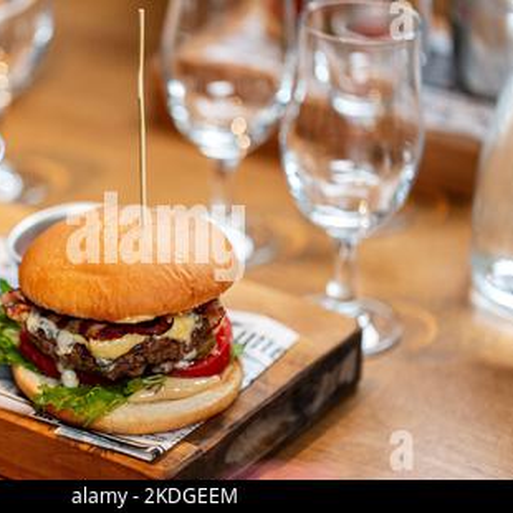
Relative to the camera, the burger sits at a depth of 103.8cm.
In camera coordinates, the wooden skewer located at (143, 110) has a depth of 106.4cm.
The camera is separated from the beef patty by 103.5cm.
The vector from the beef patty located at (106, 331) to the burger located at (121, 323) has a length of 0.9cm.
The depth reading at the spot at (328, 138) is 117.9cm.
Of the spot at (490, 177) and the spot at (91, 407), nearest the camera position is the spot at (91, 407).
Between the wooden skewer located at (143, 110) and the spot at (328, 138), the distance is 15.5cm.
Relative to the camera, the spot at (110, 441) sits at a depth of 103.7cm.
